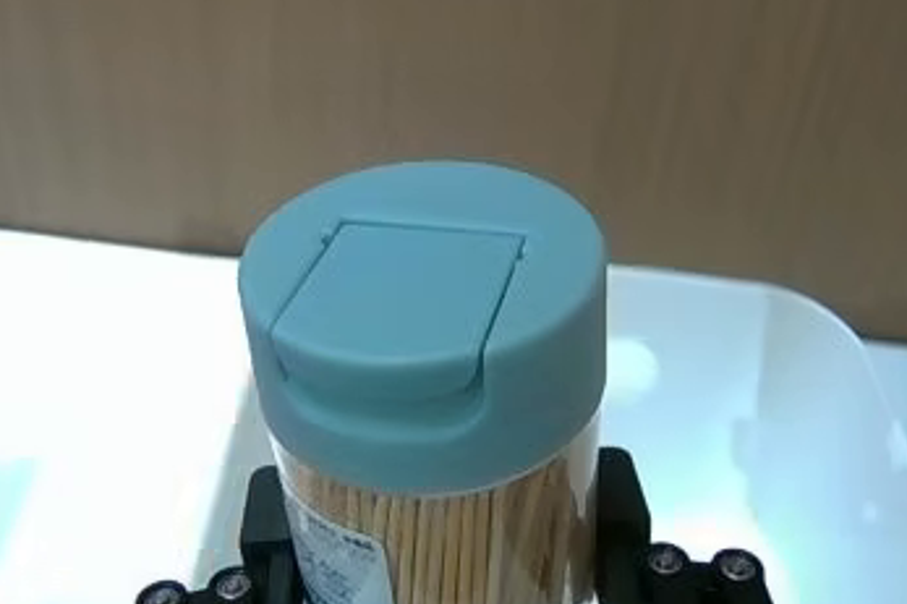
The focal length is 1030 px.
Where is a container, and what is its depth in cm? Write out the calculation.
Position in the image: (419, 296)
Opposite edges: (270, 435), (597, 435)
Span in the image = 597 − 270 = 327 px
Real span ≈ 3.9 cm
Distance = focal length × real span ÷ span in the image = 1030 × 3.9 ÷ 327 = 12.3 cm
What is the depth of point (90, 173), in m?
0.495
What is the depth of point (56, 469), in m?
0.404
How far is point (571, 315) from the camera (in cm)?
11.3
